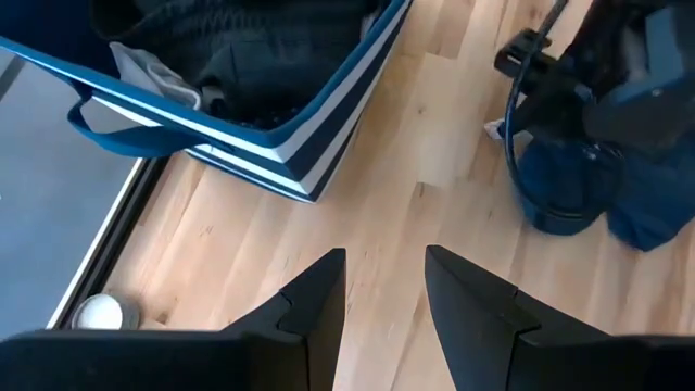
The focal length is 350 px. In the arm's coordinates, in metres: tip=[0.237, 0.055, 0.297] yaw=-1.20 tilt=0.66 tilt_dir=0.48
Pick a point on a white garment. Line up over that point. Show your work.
White garment: at (146, 74)
Where the gripper would land: (382, 296)
Gap right in the picture: about -0.212 m
Gap up in the picture: about 0.193 m
Picture right, in the arm's axes = (cos(yaw), sin(yaw)) = (cos(-1.20), sin(-1.20)) = (0.362, -0.932)
Picture up, in the arm's axes = (-sin(yaw), cos(yaw)) = (0.932, 0.362)
Move = gap right * picture right + gap up * picture up = -0.212 * (0.362, -0.932) + 0.193 * (0.932, 0.362) = (0.103, 0.267) m
New position = tip + move = (0.237, 0.055) + (0.103, 0.267) = (0.340, 0.322) m
Distance to move = sqrt(0.103^2 + 0.267^2) = 0.286 m
Lined up already (within 0.02 m)? 0.286 >= 0.02, so no
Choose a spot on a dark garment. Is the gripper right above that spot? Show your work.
Dark garment: at (649, 211)
Where the gripper would land: (382, 296)
Gap right in the picture: about 0.309 m
Gap up in the picture: about 0.091 m
Picture right, in the arm's axes = (cos(yaw), sin(yaw)) = (cos(-1.20), sin(-1.20)) = (0.362, -0.932)
Picture up, in the arm's axes = (-sin(yaw), cos(yaw)) = (0.932, 0.362)
Move = gap right * picture right + gap up * picture up = 0.309 * (0.362, -0.932) + 0.091 * (0.932, 0.362) = (0.197, -0.255) m
New position = tip + move = (0.237, 0.055) + (0.197, -0.255) = (0.434, -0.200) m
Distance to move = sqrt(0.197^2 + (-0.255)^2) = 0.322 m
Lined up (within 0.02 m)? 0.322 >= 0.02, so no
